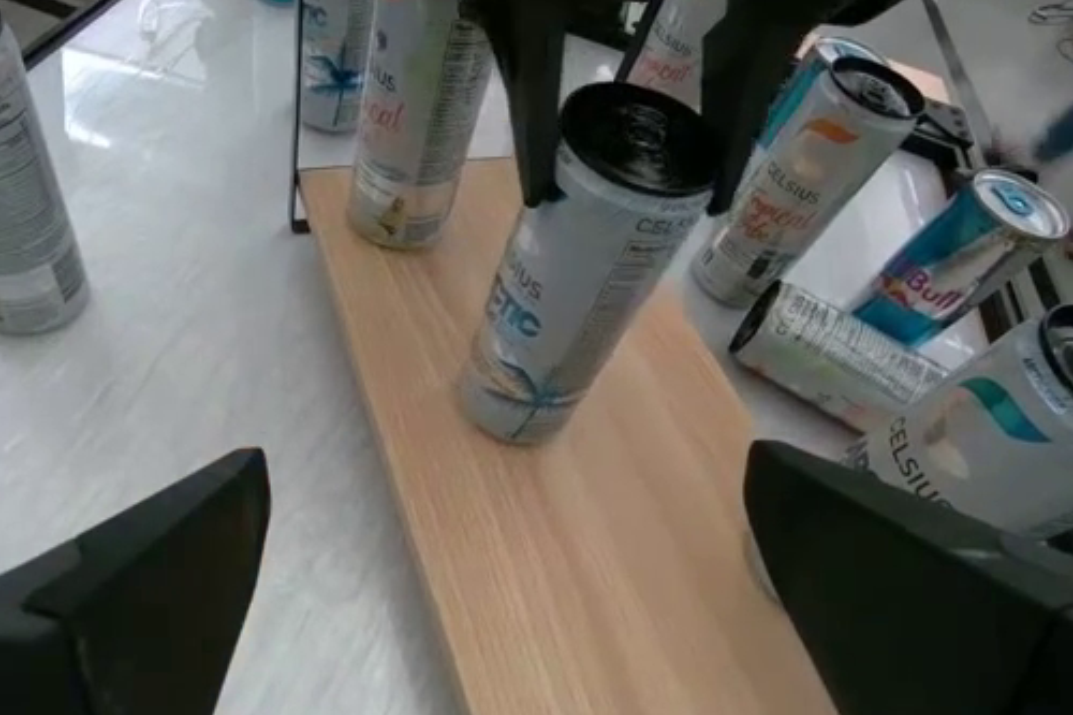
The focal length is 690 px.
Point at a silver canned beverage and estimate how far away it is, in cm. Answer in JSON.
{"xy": [1007, 447], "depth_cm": 20.2}
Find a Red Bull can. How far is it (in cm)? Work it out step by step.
Location: (1003, 222)
Endpoints: (925, 227), (991, 292)
Size in pixels = √((991 - 925)² + (292 - 227)²) = 93 px
Actual size ≈ 5.0 cm
Depth = focal length · actual size / size in pixels = 690 · 5.0 / 93 = 37.1 cm
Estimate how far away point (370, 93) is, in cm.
31.4
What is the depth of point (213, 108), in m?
0.49
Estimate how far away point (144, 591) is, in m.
0.07
